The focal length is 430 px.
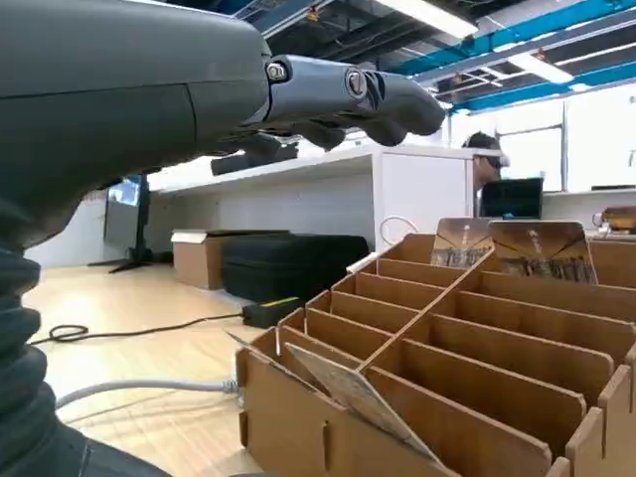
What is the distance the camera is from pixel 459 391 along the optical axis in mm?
197

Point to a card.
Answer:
[356, 393]

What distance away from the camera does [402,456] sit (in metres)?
0.16

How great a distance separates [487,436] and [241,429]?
18.3cm

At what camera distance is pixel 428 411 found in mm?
178

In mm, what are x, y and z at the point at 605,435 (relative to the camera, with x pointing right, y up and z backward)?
(105, -72, -154)

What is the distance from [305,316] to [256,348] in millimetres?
41

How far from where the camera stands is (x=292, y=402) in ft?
0.75

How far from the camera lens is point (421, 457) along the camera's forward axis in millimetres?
157

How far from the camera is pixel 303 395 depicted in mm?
219

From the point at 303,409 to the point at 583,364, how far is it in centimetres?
13.1

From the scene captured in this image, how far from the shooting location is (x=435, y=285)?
27.1 centimetres

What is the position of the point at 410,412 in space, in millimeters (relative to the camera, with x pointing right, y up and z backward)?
(41, -76, -187)

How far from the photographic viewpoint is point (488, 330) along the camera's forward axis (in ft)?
0.69

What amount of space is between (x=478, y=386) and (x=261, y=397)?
0.13 m
